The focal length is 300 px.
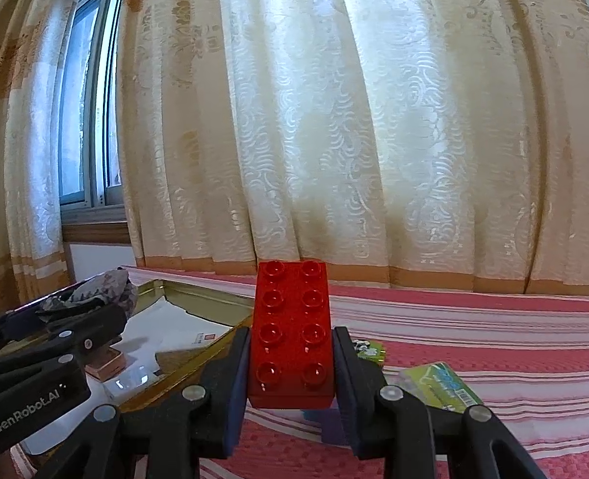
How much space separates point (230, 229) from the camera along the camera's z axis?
0.571m

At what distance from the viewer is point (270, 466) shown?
0.548ft

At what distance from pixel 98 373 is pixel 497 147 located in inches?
24.34

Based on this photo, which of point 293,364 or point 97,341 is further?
point 97,341

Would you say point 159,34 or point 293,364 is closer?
point 293,364

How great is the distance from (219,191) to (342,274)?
274 millimetres

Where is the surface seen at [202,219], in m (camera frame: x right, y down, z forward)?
(-0.187, -0.042, 0.597)

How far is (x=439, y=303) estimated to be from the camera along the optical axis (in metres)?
0.424

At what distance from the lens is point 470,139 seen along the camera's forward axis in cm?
40.7

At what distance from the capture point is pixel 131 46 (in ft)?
1.767

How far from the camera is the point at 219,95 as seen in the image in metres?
0.510

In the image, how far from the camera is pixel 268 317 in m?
0.116

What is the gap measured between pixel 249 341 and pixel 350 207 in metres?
0.406

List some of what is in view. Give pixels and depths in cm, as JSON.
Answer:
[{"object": "table", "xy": [531, 361], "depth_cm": 24.1}]

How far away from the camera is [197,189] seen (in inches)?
22.89

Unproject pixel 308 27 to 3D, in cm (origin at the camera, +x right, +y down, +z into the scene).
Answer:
(2.6, -38.4, 44.7)

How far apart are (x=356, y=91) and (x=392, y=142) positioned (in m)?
0.101
